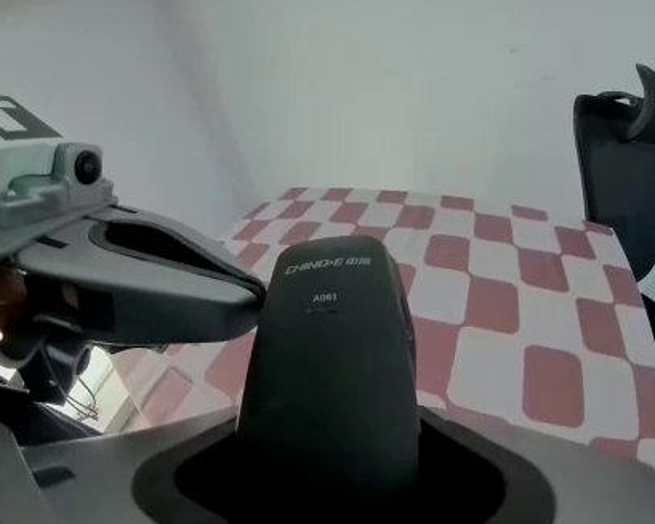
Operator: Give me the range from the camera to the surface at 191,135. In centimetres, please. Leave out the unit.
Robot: 123.4
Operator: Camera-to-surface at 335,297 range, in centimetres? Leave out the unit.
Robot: 10.2
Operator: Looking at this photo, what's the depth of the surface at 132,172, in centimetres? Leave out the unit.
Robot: 99.7
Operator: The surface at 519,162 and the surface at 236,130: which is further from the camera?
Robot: surface at 236,130
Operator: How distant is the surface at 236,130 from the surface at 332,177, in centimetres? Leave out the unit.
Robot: 62.0
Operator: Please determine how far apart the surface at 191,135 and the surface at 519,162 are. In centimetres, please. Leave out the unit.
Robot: 161.3
